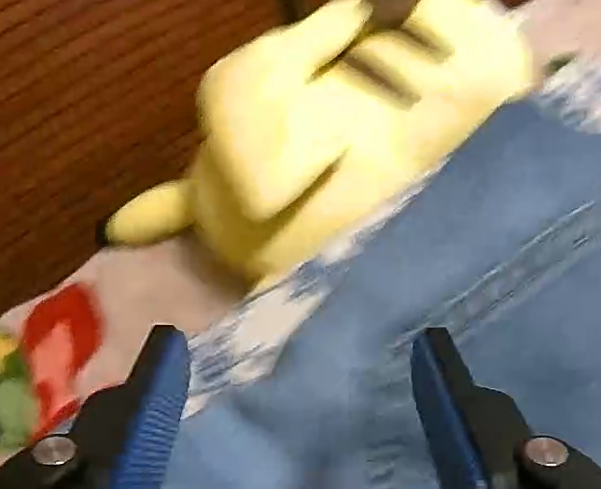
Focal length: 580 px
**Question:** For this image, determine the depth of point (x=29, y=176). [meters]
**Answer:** About 0.669 m

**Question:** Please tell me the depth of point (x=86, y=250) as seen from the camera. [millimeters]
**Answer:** About 776 mm

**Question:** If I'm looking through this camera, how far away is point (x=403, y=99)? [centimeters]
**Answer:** About 56.1 cm

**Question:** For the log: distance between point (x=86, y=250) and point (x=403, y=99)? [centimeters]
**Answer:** About 48.0 cm

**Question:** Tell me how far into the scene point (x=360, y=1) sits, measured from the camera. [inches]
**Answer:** About 22.6 in

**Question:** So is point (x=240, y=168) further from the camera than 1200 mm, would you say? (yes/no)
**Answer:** No

